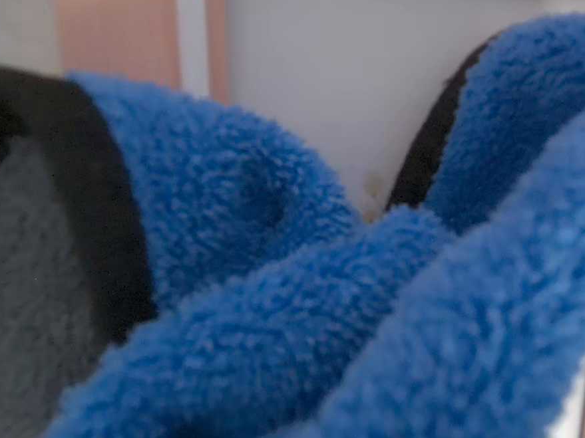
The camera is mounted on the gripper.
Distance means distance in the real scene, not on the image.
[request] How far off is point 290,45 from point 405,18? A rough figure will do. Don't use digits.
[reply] three centimetres
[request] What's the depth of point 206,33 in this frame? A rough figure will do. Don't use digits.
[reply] nine centimetres
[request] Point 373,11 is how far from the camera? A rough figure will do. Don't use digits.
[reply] ten centimetres
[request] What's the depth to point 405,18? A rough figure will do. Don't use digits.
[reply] ten centimetres
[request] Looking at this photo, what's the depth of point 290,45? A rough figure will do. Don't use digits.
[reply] ten centimetres
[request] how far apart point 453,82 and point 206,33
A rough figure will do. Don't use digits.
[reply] five centimetres
